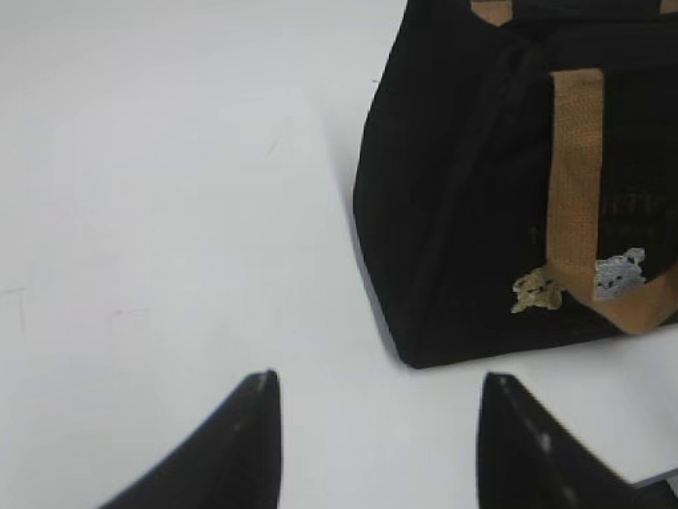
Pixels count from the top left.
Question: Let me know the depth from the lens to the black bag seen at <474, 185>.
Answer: 13.8 in.

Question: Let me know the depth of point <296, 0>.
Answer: 30.8 in.

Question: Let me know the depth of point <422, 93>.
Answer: 15.1 in.

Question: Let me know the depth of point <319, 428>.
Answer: 16.4 in.

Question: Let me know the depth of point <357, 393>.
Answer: 17.0 in.

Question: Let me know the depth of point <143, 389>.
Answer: 17.1 in.

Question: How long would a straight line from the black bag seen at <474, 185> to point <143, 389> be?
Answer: 9.8 in.

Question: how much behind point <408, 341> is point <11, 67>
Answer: 9.7 in.

